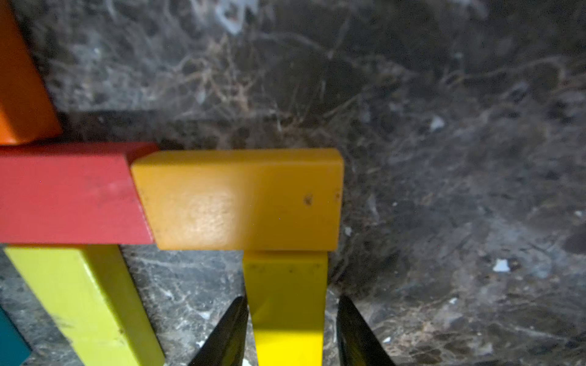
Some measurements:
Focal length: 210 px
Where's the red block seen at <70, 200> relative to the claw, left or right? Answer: left
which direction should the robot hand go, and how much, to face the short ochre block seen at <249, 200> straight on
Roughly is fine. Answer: 1 centimetre left; 6 centimetres up
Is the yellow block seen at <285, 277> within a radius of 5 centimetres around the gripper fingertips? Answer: yes
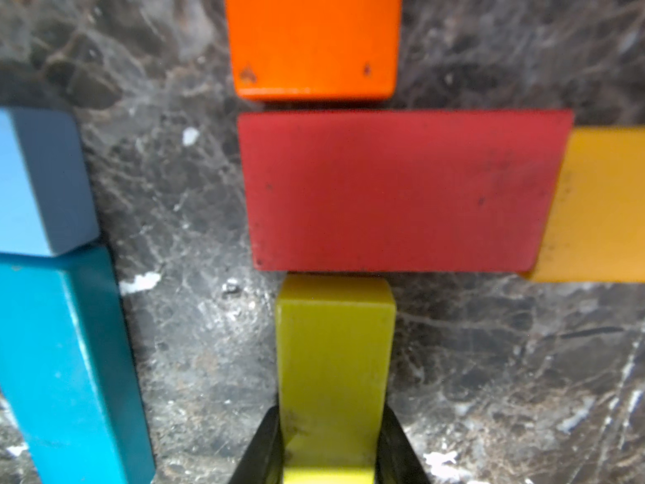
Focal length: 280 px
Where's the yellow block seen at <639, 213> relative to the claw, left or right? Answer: right
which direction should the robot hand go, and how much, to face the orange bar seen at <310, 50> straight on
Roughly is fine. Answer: 0 centimetres left; 10 centimetres up
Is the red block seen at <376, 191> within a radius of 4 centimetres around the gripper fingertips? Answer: no
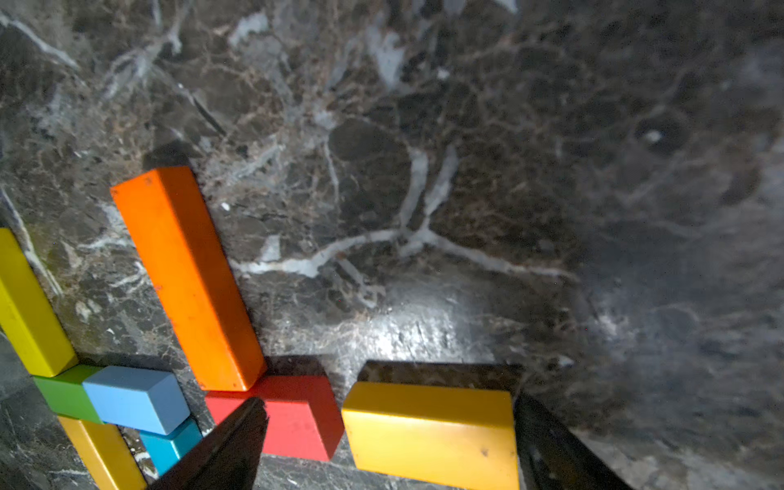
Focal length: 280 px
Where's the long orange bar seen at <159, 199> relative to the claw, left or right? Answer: left
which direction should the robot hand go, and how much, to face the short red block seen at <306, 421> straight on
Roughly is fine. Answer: 3 centimetres left; 2 centimetres down
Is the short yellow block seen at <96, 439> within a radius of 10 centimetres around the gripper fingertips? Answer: no
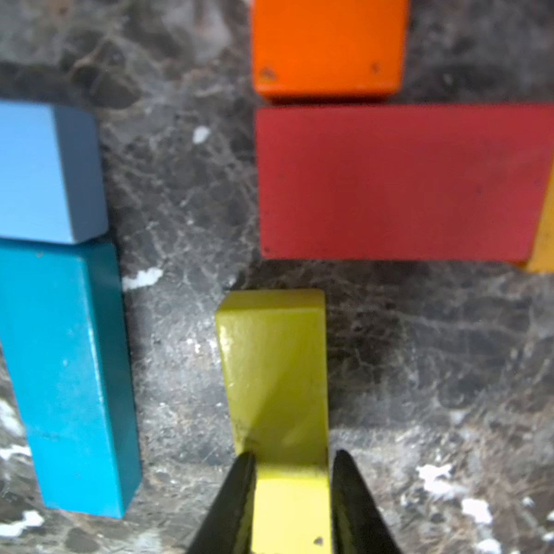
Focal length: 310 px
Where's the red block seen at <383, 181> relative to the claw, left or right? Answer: right
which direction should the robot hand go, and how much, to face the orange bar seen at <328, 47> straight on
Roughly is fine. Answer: 1 centimetre right; 10 centimetres up
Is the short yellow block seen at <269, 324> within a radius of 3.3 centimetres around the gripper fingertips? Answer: no
